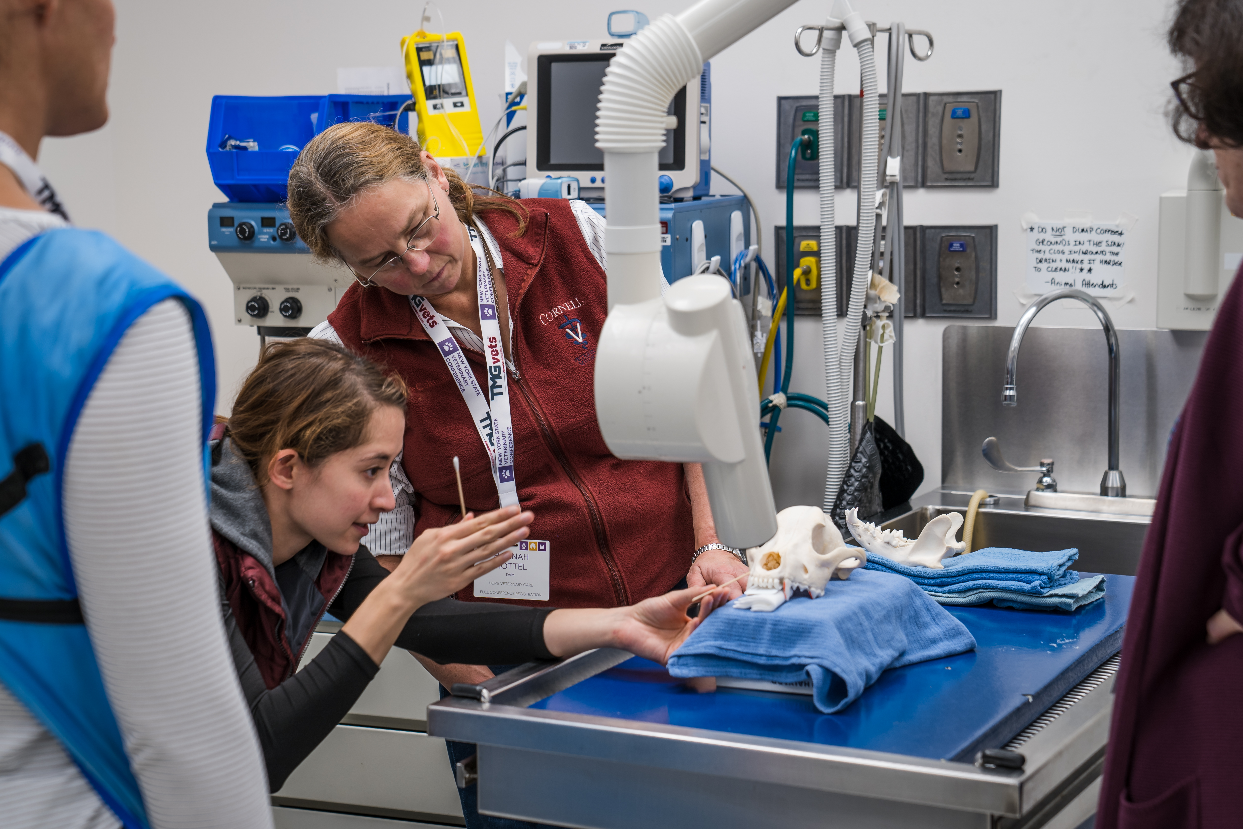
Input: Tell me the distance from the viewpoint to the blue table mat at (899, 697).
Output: The distance from the camera to the blue table mat at (899, 697) is 2.00m.
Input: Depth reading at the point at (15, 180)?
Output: The distance from the camera to the point at (15, 180) is 1.59m.
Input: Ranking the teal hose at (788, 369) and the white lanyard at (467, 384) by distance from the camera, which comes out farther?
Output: Between the teal hose at (788, 369) and the white lanyard at (467, 384), the one lying at greater depth is the teal hose.
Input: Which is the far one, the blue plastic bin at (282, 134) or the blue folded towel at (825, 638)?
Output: Checking the blue plastic bin at (282, 134) against the blue folded towel at (825, 638), the farther from the camera turns out to be the blue plastic bin.
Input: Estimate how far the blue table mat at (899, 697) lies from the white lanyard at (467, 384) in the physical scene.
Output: Taking depth into account, the white lanyard at (467, 384) and the blue table mat at (899, 697) are 0.75m apart.
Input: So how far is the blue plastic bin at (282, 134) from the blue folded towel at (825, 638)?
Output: In the real scene, the blue plastic bin at (282, 134) and the blue folded towel at (825, 638) are separated by 1.72m, point to point.
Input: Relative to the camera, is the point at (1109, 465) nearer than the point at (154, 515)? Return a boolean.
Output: False
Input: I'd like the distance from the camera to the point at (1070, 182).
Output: The photo places the point at (1070, 182) at a depth of 3.11m.
